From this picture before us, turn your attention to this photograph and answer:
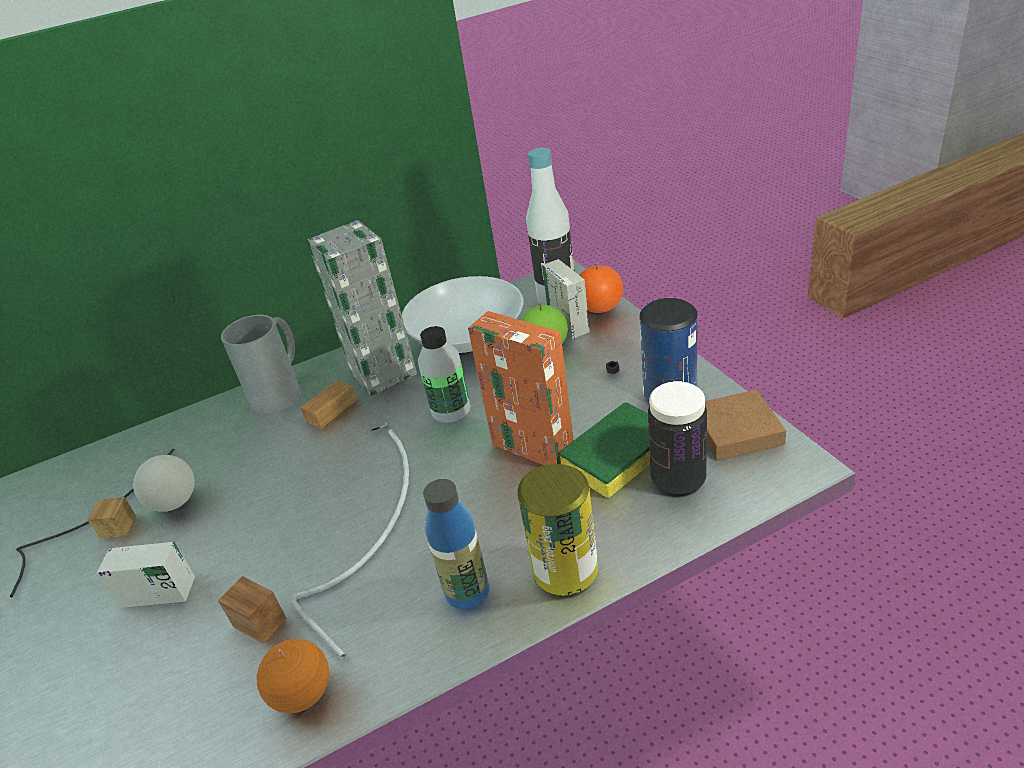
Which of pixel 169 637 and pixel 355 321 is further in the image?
pixel 355 321

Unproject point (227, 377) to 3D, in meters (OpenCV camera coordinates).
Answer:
(-0.542, -0.012, 1.530)

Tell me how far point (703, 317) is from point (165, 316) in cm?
145.1

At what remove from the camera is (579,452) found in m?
0.900

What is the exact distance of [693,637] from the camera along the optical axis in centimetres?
148.8

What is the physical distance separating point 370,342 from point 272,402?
0.530 feet

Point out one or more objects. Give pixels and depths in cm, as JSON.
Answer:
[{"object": "block", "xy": [112, 517], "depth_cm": 91.7}]

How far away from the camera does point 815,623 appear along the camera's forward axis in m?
1.475

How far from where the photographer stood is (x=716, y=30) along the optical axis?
173.58 inches

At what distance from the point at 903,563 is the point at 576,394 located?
916 millimetres

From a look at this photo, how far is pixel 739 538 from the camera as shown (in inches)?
32.24

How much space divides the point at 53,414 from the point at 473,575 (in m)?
1.016

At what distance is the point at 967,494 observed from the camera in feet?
5.447

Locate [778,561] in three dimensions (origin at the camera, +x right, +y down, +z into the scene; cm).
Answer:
(53.0, 35.3, 159.5)

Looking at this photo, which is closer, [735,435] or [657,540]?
[657,540]

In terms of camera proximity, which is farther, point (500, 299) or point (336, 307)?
point (500, 299)

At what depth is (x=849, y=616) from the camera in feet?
4.846

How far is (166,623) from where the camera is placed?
826 millimetres
